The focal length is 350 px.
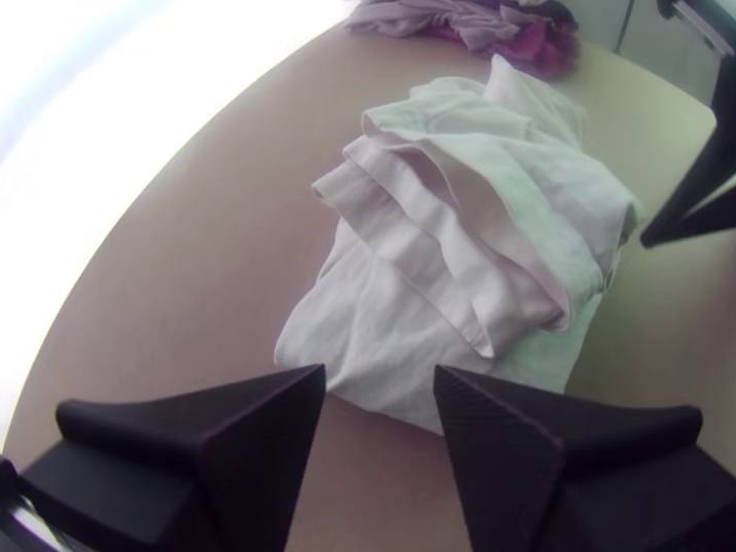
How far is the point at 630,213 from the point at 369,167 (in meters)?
0.135

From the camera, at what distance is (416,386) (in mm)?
164

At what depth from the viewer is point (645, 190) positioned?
0.260m

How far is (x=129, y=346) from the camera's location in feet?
0.816

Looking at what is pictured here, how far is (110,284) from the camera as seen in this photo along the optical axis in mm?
281

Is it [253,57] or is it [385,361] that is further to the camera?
[253,57]

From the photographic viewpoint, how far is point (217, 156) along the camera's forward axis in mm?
336

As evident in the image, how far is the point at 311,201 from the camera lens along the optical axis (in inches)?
11.38

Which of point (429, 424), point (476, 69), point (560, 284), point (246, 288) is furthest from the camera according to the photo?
point (476, 69)

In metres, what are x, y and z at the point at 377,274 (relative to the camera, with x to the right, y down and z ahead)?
(0.005, -0.001, 0.185)

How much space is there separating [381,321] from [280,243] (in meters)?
0.133

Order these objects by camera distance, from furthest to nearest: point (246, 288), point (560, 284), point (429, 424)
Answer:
point (246, 288) > point (429, 424) > point (560, 284)

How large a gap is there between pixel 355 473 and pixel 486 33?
473 mm

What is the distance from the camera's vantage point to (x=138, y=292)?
271mm

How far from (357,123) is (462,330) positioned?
255 mm

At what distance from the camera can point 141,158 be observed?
0.366 meters

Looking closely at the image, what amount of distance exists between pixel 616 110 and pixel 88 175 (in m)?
0.678

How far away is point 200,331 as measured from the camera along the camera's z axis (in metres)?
0.247

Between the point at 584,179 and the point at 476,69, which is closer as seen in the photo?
the point at 584,179

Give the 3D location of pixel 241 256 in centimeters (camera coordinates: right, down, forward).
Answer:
(-10.2, -1.6, 27.3)

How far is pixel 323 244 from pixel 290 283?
39mm

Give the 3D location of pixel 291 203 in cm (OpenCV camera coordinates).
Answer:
(-6.5, -6.1, 29.1)

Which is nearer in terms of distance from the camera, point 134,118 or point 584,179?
point 584,179
